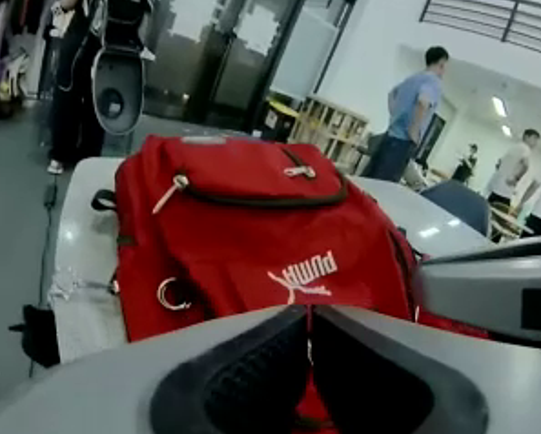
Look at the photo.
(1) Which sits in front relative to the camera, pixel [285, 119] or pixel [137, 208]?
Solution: pixel [137, 208]
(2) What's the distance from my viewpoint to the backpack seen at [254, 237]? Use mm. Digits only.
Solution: 275
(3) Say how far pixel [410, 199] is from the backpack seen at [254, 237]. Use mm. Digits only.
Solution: 839
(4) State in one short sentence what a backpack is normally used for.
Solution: It is used for carrying belongings on a person's back.
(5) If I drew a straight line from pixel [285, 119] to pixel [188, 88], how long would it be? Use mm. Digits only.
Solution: 1303
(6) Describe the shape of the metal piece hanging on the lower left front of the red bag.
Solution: A rounded ring
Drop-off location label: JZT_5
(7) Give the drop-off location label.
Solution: JZT_5
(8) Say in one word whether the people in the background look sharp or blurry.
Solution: Blurry
